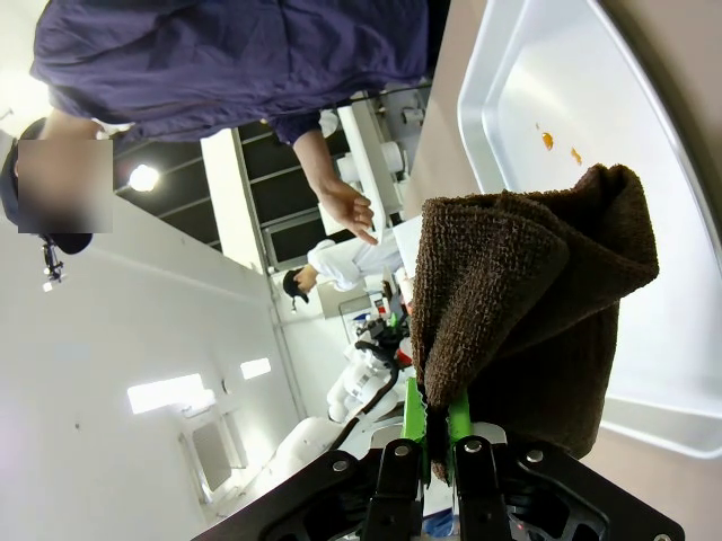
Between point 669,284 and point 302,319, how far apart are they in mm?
5834

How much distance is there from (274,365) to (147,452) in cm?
318.3

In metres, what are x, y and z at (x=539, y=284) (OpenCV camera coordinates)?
(0.051, 0.000, 0.106)

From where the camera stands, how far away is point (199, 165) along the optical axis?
5722 millimetres

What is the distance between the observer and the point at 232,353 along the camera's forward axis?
411.4cm

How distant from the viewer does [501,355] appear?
0.401 feet

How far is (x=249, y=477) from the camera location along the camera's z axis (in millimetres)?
3387

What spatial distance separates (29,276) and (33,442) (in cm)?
82.4

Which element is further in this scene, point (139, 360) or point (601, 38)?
point (139, 360)

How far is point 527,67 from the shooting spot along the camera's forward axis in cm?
29.7

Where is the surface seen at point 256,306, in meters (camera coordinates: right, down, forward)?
(-1.321, 0.311, 5.414)

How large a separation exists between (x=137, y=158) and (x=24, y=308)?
494.1 cm

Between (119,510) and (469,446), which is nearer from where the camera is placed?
(469,446)

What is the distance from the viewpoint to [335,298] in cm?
595.5

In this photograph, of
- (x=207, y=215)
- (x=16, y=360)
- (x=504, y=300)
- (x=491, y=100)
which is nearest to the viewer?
(x=504, y=300)

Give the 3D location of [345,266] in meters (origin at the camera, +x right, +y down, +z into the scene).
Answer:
(-0.063, -0.109, 2.761)

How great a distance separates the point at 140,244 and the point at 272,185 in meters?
3.309

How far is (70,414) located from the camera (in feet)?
5.331

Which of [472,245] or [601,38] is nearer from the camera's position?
[472,245]

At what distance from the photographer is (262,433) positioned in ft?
13.415

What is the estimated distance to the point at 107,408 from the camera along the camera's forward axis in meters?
1.937

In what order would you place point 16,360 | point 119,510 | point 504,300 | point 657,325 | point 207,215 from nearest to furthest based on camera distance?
point 504,300 → point 657,325 → point 16,360 → point 119,510 → point 207,215

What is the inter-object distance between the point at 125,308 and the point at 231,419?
1.558m
